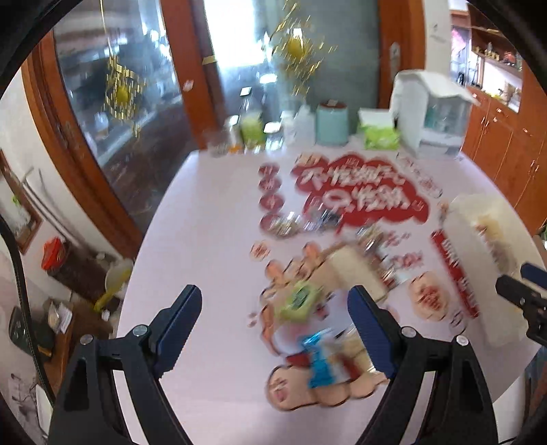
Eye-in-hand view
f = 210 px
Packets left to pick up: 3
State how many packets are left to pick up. There are 3 packets left to pick up.
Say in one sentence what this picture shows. A wide-angle view looks across a white table with a red-brown pattern, where several small packets lie in front of a dark gripper.
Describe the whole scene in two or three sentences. A white table with red-brown floral designs fills the middle of the view, with small packets scattered on it and containers standing along its far edge. Two dark gripper fingers reach in from the bottom, and a person's hand is visible at the right beside a white container. Wood-framed windows and wooden cabinets surround the table.
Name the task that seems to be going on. Picking up small packets from a table
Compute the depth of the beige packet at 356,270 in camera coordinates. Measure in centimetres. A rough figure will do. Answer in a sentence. From the lens, the beige packet at 356,270 is about 31 centimeters away.
